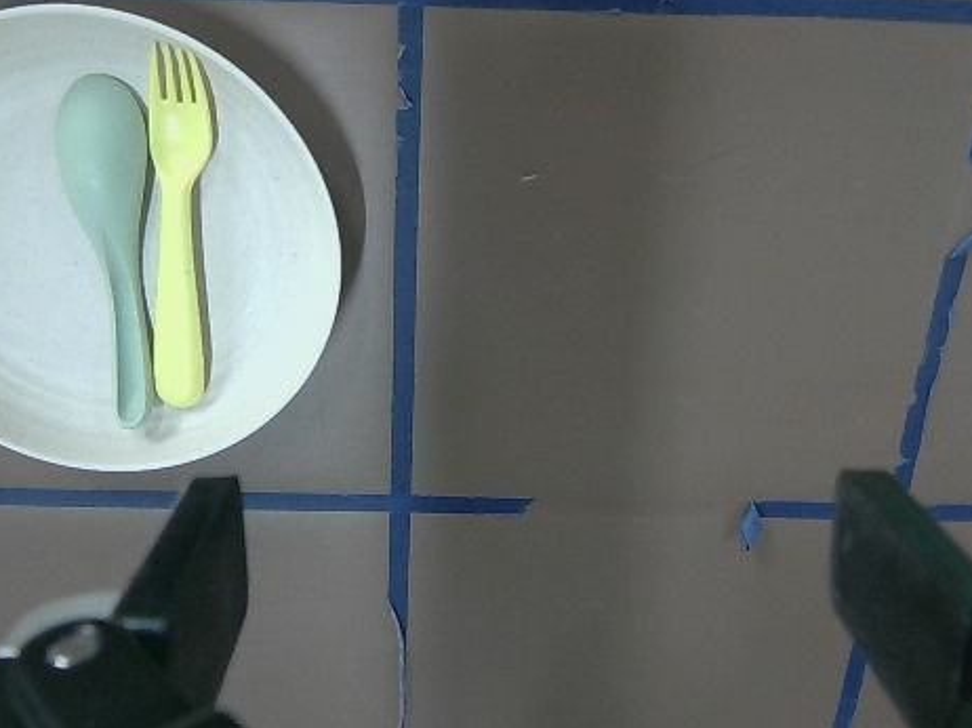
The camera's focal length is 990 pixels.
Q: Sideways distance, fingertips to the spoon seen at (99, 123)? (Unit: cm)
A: left 16.2 cm
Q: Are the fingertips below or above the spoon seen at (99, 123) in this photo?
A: below
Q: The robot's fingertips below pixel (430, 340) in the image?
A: yes
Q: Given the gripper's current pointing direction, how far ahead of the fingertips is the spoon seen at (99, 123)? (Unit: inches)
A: approx. 9.5 in
